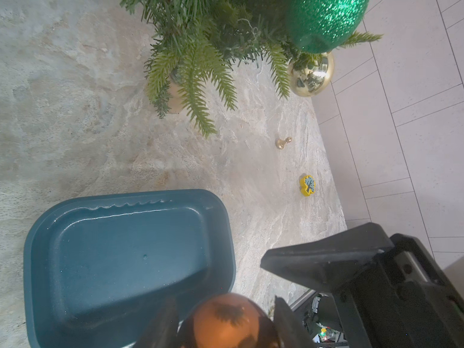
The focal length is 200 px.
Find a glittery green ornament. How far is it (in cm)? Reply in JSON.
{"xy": [322, 21], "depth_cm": 14.5}
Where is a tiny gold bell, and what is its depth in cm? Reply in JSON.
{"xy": [280, 143], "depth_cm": 52.6}
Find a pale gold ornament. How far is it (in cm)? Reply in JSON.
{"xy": [310, 80], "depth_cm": 24.6}
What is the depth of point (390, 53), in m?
0.53
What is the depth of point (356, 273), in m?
0.14
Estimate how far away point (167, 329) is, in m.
0.07
